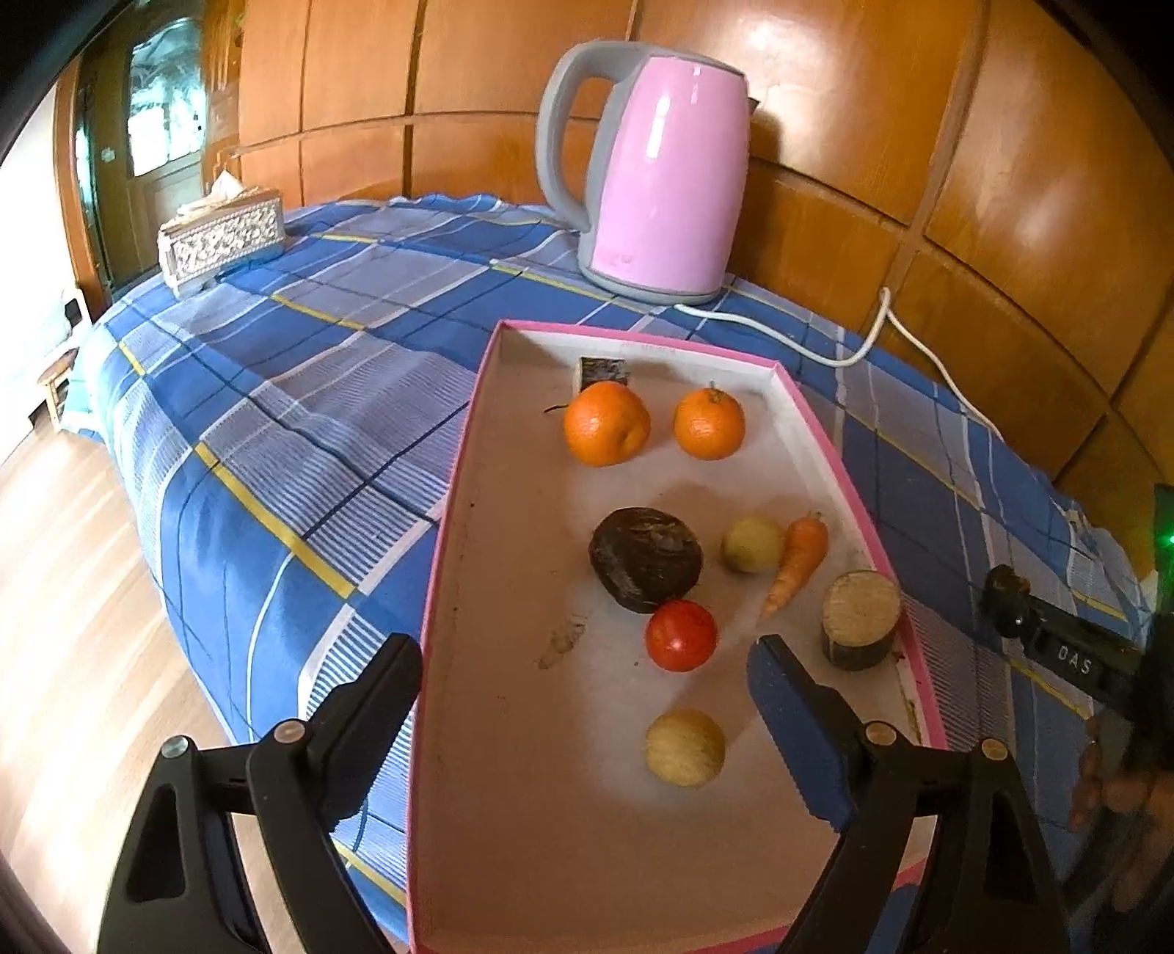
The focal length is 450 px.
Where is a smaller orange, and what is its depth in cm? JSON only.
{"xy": [706, 422], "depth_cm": 21.7}
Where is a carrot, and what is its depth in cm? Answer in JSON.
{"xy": [805, 541], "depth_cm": 18.7}
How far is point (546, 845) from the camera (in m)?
0.113
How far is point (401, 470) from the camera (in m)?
0.205
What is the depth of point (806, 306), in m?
0.467
